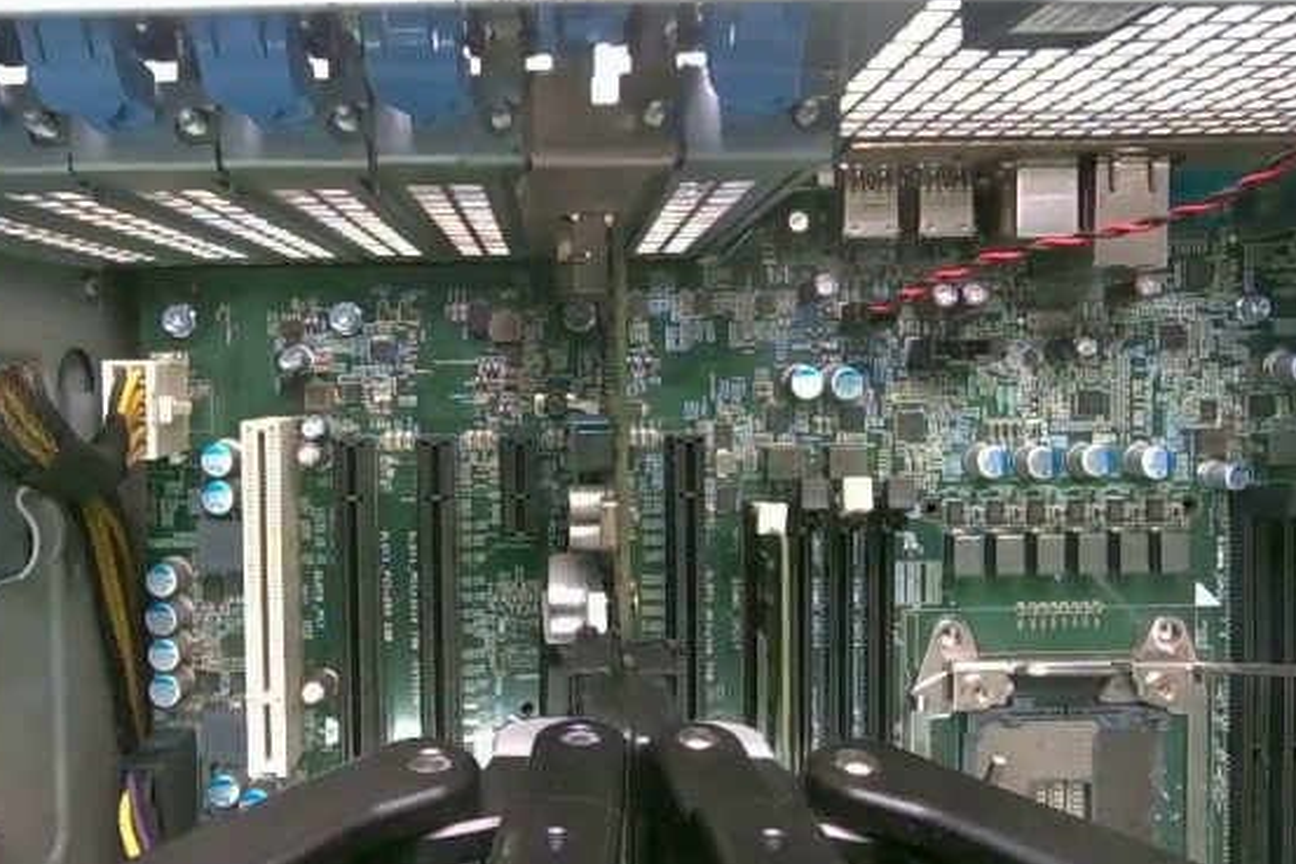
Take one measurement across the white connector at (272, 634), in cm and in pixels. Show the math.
True size: about 8.6 cm
Endpoints: (268, 417), (275, 776)
Apparent size = sqrt((275 - 268)^2 + (776 - 417)^2) = 359 px
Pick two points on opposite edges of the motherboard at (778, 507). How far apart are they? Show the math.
True size: about 27.5 cm
Endpoints: (150, 475), (1234, 531)
Apparent size = sqrt((1234 - 150)^2 + (531 - 475)^2) = 1085 px
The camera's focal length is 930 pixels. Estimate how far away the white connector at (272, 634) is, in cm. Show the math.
Depth = focal length * true size / apparent size = 930 * 8.6 / 359 = 22.3 cm
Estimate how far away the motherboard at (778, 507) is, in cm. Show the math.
Depth = focal length * true size / apparent size = 930 * 27.5 / 1085 = 23.6 cm
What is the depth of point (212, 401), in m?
0.231
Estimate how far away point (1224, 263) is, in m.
0.232
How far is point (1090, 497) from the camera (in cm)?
23.2
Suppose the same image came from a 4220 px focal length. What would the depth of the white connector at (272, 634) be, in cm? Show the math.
Depth = focal length * true size / apparent size = 4220 * 8.6 / 359 = 101.1 cm
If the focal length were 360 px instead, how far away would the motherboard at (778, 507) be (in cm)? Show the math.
Depth = focal length * true size / apparent size = 360 * 27.5 / 1085 = 9.1 cm
